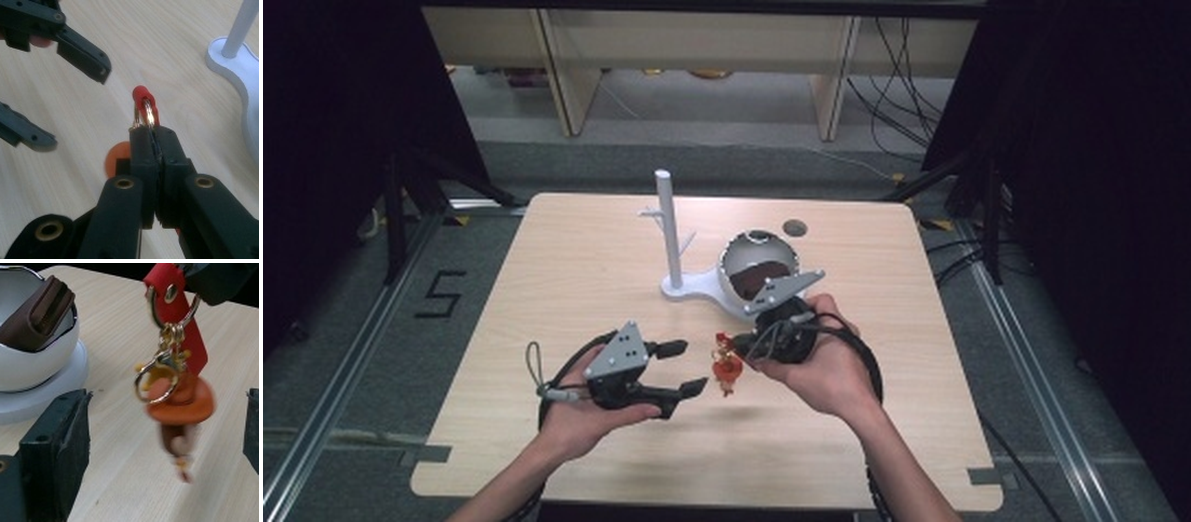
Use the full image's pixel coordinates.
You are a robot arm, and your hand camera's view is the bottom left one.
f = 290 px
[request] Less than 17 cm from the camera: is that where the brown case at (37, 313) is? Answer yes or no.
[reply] No
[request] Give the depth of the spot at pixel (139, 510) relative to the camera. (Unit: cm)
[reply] About 21.4 cm
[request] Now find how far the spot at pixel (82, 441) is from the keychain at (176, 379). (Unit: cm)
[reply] About 5.9 cm
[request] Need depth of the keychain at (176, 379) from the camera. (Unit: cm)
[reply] About 13.5 cm
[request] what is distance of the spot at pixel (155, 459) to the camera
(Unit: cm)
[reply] About 24.8 cm
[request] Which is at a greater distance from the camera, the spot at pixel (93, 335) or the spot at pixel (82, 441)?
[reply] The spot at pixel (93, 335)
